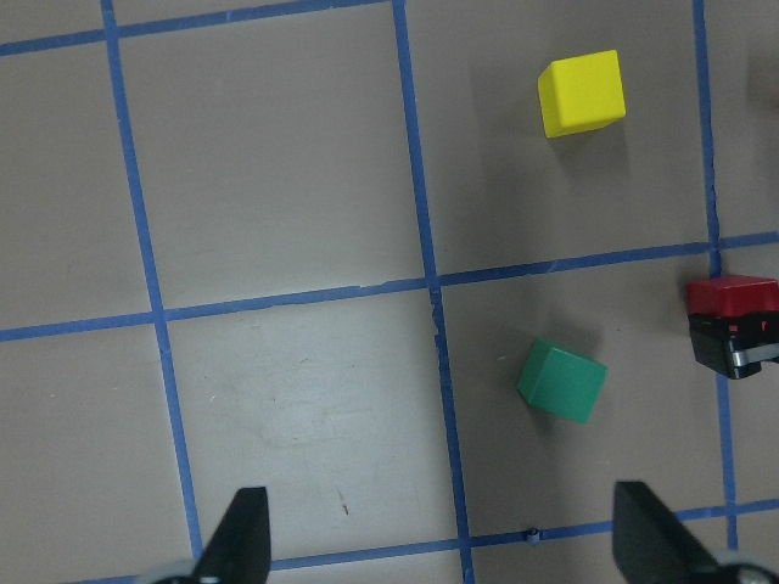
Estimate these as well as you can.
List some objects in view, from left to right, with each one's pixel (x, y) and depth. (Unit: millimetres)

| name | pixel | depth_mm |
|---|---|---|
| green cube | [554, 378] | 451 |
| yellow cube | [578, 94] | 423 |

